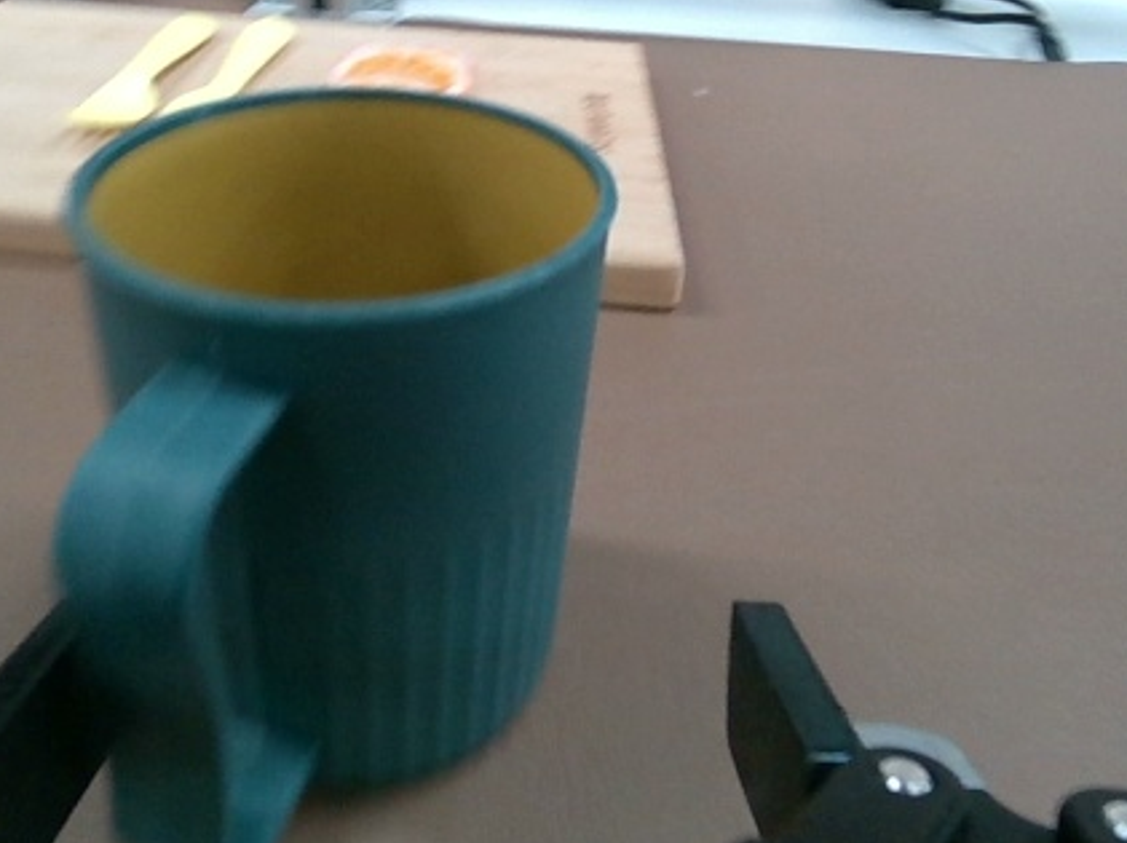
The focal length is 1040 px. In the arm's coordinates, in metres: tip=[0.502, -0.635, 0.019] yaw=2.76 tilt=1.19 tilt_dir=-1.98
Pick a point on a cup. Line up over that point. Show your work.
Cup: at (343, 445)
Going straight down, the gripper lands at: (422, 661)
Error right in the picture: about -0.010 m
Error up in the picture: about -0.012 m (measured in the arm's xy plane; from this camera angle, the point appears above the landing spot)
Picture right, in the arm's axes = (cos(yaw), sin(yaw)) = (cos(2.76), sin(2.76)) = (-0.928, 0.372)
Picture up, in the arm's axes = (-sin(yaw), cos(yaw)) = (-0.372, -0.928)
Move = error right * picture right + error up * picture up = -0.010 * (-0.928, 0.372) + (-0.012) * (-0.372, -0.928) = (0.014, 0.007) m
New position = tip + move = (0.502, -0.635) + (0.014, 0.007) = (0.516, -0.628) m
Length of the move = sqrt(0.014^2 + 0.007^2) = 0.016 m
Lined up before moving (within 0.02 m)? 0.016 < 0.02, so yes
